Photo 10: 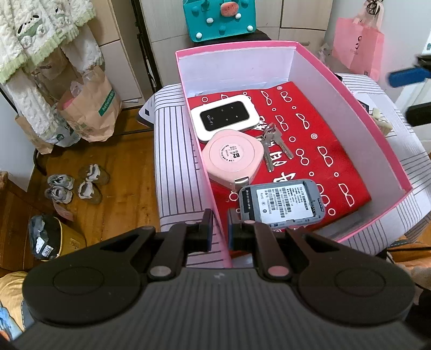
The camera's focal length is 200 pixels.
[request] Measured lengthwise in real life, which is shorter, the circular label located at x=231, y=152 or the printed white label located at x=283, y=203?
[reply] The circular label.
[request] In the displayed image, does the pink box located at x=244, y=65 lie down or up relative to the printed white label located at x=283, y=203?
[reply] Up.
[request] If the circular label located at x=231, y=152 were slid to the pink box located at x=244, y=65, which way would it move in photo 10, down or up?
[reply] Up.
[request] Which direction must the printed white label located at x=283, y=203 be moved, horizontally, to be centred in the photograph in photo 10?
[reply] Left.
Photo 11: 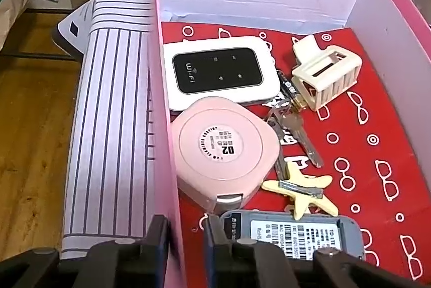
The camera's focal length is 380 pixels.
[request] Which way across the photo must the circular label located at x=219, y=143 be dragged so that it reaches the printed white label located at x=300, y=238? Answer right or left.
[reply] Right.
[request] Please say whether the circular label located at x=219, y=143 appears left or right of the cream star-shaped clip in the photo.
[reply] Left.
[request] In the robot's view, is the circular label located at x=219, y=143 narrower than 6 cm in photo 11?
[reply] Yes.
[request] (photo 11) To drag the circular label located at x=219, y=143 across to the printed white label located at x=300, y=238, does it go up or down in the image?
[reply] Down.
